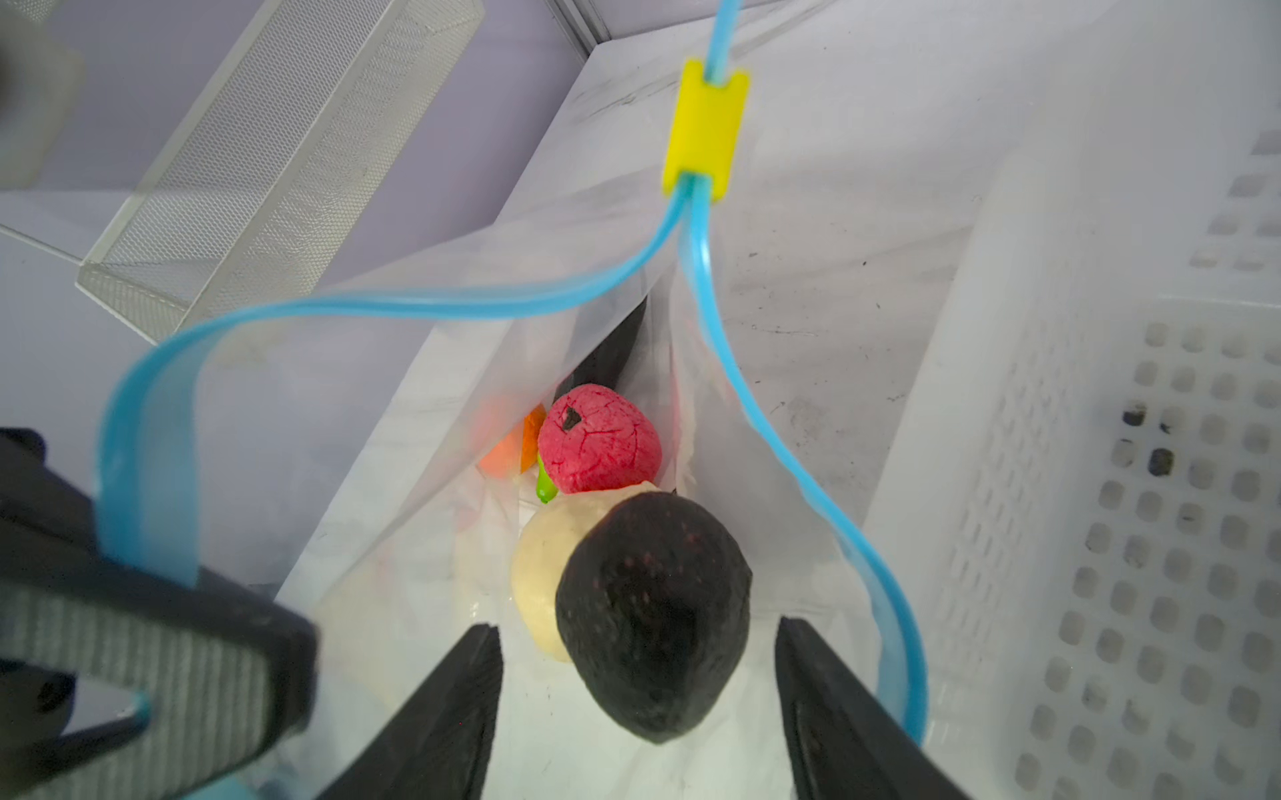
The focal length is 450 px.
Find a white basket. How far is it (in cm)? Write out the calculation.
Position in the image: (269, 121)
Endpoints: (203, 92), (365, 205)
Span in the image = √((365 − 203)² + (205 − 92)²) = 198 px
Real span ≈ 14.8 cm
Depth = focal length × real span ÷ span in the image = 450 × 14.8 ÷ 198 = 33.6 cm
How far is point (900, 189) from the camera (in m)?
0.26
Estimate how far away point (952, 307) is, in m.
0.12
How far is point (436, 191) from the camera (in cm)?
50.1
